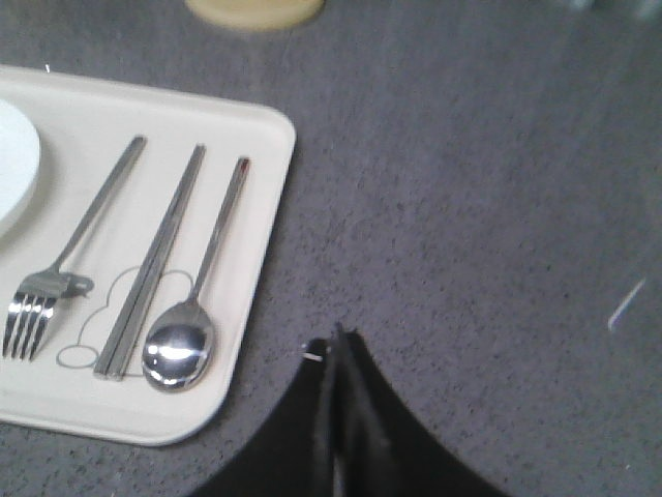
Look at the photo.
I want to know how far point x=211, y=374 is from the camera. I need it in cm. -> That's 28 cm.
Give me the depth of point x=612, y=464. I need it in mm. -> It's 266 mm away.
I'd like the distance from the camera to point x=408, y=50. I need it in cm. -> Approximately 52 cm.
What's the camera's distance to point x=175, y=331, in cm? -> 28 cm or so.
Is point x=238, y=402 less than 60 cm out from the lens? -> Yep.
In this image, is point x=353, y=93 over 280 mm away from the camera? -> Yep.
